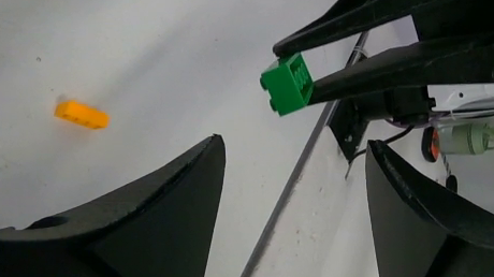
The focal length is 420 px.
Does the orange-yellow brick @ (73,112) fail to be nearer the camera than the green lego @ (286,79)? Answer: yes
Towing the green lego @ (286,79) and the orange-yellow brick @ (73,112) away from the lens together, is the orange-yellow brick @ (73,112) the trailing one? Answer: no
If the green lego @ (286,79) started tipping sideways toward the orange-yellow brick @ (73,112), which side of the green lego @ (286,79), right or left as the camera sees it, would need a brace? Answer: left
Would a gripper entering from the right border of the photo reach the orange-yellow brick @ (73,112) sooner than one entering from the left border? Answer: no
